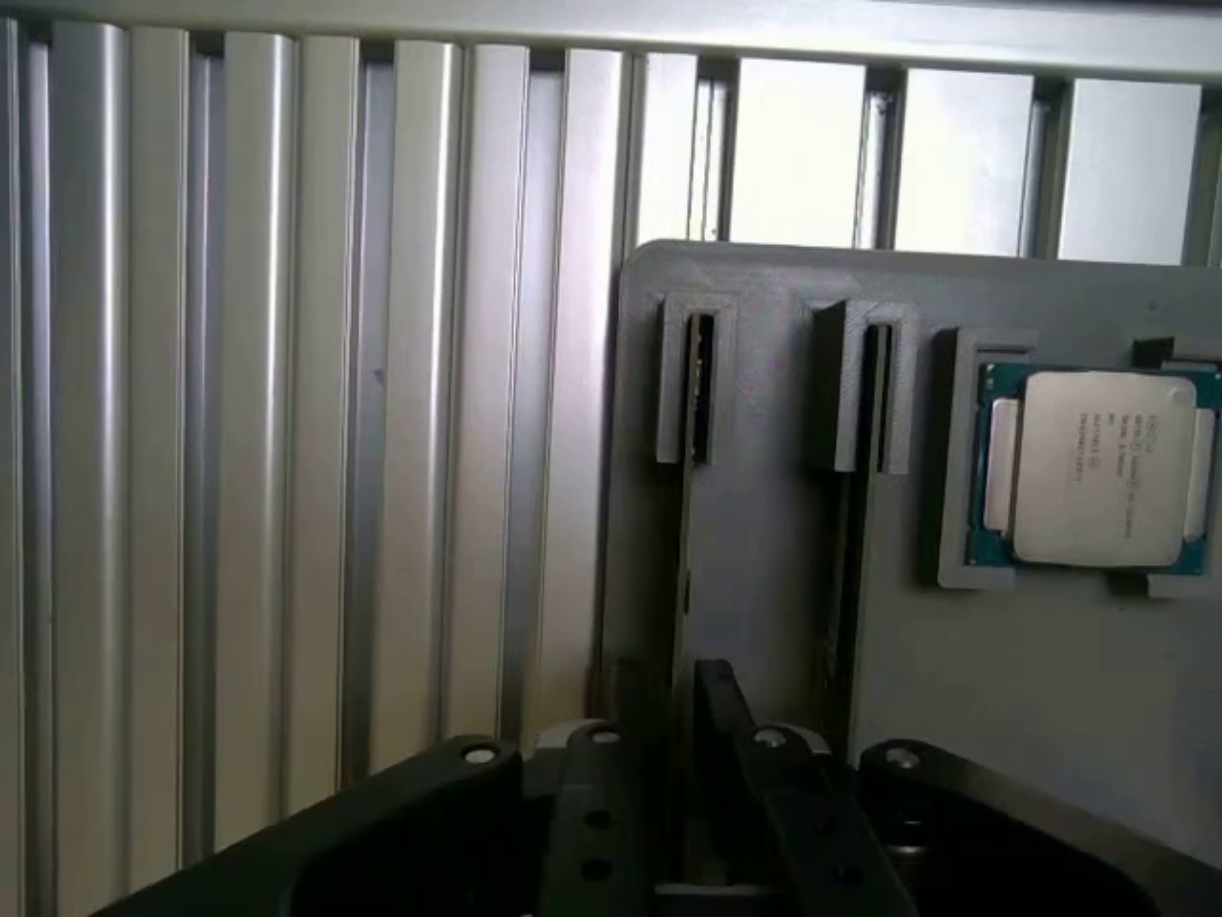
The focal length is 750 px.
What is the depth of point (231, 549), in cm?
18.3
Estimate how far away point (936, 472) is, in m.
0.170
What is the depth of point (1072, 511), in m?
0.162
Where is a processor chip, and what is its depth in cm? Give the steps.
Pixel: (1104, 438)
Edge pixels: (1098, 567), (1110, 372)
Size in pixels = sqrt((1110 - 1098)^2 + (567 - 372)^2) = 195 px
Physical size ≈ 4.2 cm
Depth = focal length * physical size / size in pixels = 750 * 4.2 / 195 = 16.2 cm
